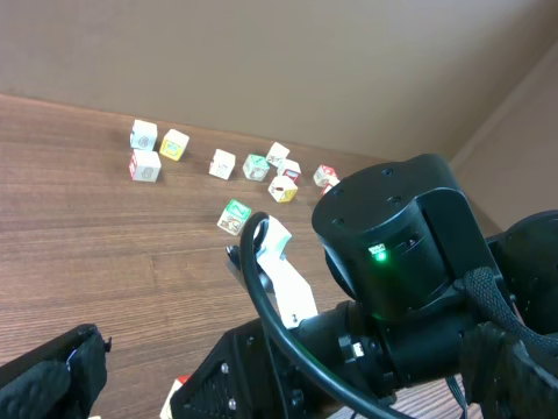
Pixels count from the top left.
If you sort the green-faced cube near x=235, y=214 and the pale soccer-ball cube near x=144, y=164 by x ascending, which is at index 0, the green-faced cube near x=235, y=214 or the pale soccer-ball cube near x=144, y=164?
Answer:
the pale soccer-ball cube
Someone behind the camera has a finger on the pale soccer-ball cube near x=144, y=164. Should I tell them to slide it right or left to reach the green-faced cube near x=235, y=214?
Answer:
right
